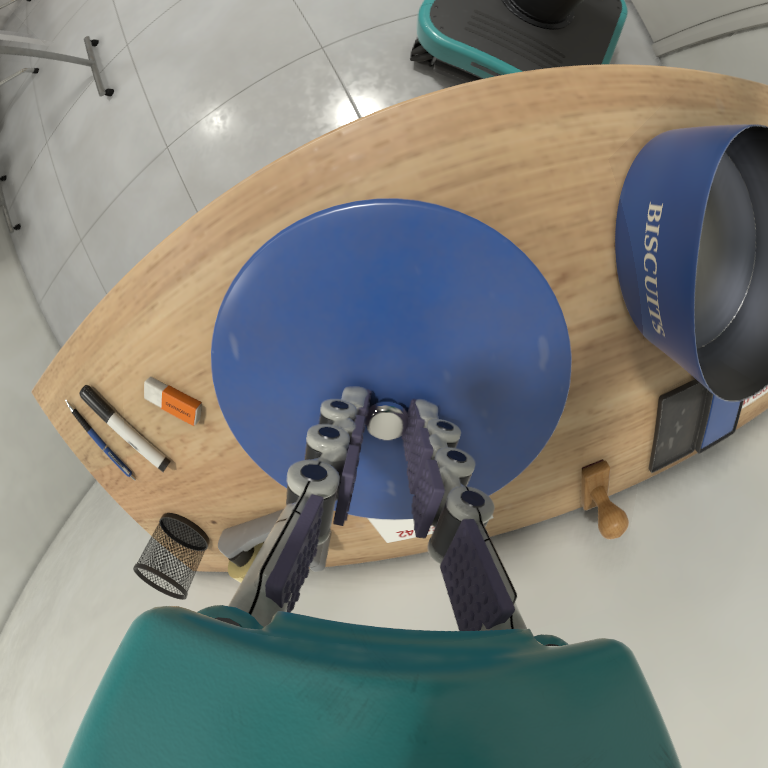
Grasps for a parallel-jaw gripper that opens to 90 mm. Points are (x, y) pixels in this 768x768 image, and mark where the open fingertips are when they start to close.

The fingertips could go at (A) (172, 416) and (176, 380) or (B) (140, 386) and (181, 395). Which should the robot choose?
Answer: A

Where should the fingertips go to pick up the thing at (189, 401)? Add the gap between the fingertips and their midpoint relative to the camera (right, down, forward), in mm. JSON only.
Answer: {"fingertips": [[163, 414], [191, 381]], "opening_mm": 64, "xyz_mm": [-193, 14, 267]}

